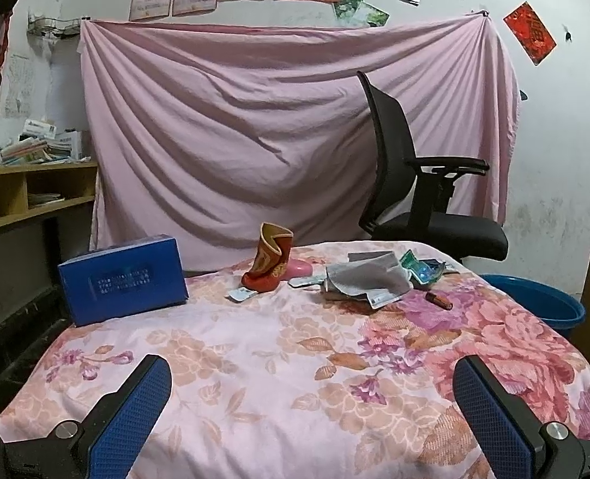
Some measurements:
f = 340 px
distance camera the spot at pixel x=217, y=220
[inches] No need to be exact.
The z-distance from the camera to the spot at pixel x=217, y=220 is 51 in.

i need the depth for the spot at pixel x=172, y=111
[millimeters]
The camera sees the spot at pixel x=172, y=111 at a depth of 1193 mm.

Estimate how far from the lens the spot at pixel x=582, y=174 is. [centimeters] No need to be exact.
The spot at pixel x=582, y=174 sits 148 cm from the camera.

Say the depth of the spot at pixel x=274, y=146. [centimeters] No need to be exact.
The spot at pixel x=274, y=146 lies at roughly 128 cm from the camera.

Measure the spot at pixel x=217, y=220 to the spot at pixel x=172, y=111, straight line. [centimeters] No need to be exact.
A straight line from the spot at pixel x=217, y=220 to the spot at pixel x=172, y=111 would be 48 cm long.

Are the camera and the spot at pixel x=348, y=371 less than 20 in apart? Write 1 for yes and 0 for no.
1

